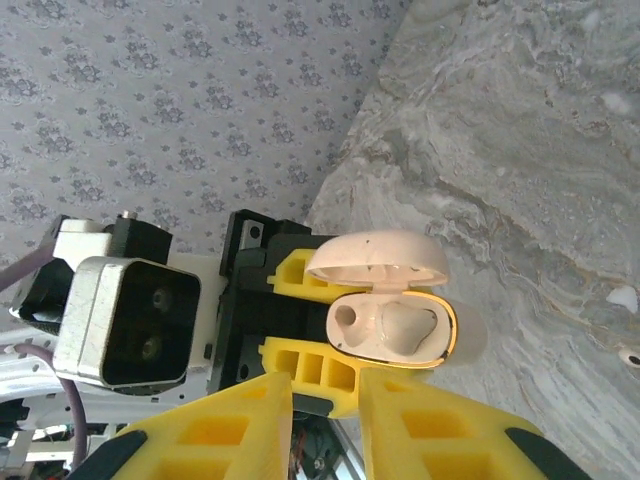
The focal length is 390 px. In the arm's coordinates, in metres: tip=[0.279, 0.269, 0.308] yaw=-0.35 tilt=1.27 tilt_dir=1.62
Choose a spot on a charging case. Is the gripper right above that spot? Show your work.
Charging case: pixel (379, 258)
Where the gripper would land: right of the image
Gap right in the image ≈ 0.013 m (measured parallel to the ground, though from here the point appears left of the landing spot)
Gap up in the image ≈ 0.035 m
Image right, in the arm's axes = (cos(yaw), sin(yaw)) = (cos(-0.35), sin(-0.35)) = (0.939, -0.343)
Image up, in the arm's axes = (-sin(yaw), cos(yaw)) = (0.343, 0.939)
Move = gap right × image right + gap up × image up = 0.013 × (0.939, -0.343) + 0.035 × (0.343, 0.939) = (0.024, 0.028) m
Target = tip + move = (0.279, 0.269) + (0.024, 0.028) = (0.303, 0.297) m
Distance to move = √(0.024² + 0.028²) = 0.037 m
Lined up (within 0.02 m)? 0.037 ≥ 0.02, so no
